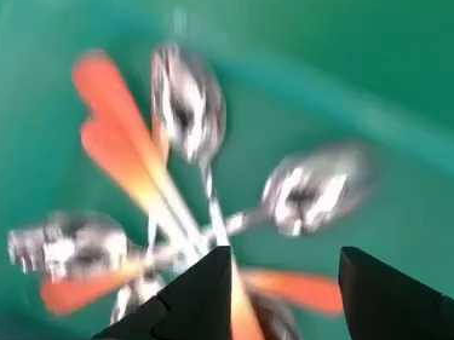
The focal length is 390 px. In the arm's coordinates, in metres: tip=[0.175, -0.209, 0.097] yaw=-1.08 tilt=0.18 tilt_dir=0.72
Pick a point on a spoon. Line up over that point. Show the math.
Spoon: at (188, 103)
Spot straight below the gripper: (278, 206)
Error right in the image: about -0.042 m
Error up in the image: about 0.049 m
Image right, in the arm's axes = (cos(yaw), sin(yaw)) = (cos(-1.08), sin(-1.08)) = (0.471, -0.882)
Image up, in the arm's axes = (-sin(yaw), cos(yaw)) = (0.882, 0.471)
Move = error right * image right + error up * image up = -0.042 * (0.471, -0.882) + 0.049 * (0.882, 0.471) = (0.023, 0.060) m
New position = tip + move = (0.175, -0.209) + (0.023, 0.060) = (0.198, -0.149) m
Distance to move = sqrt(0.023^2 + 0.060^2) = 0.064 m
Already lined up (within 0.02 m)? 0.064 >= 0.02, so no
